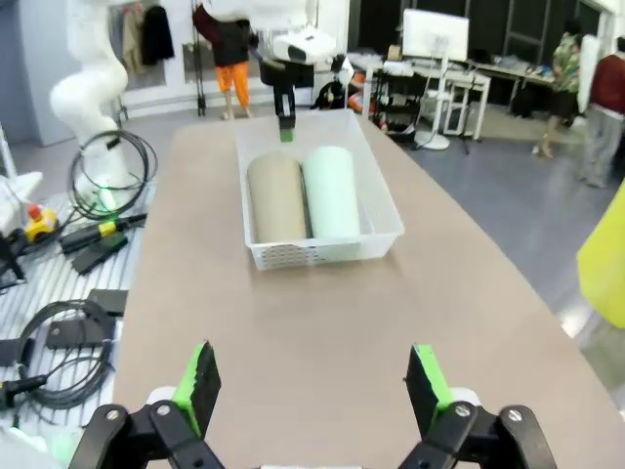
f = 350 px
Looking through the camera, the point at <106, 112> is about 3.42 meters away.
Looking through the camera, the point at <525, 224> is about 2.17 meters away.
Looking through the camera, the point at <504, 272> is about 0.51 meters away.
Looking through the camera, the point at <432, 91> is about 2.85 meters away.
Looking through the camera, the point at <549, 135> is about 3.04 meters away.
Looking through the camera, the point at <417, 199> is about 0.67 meters away.
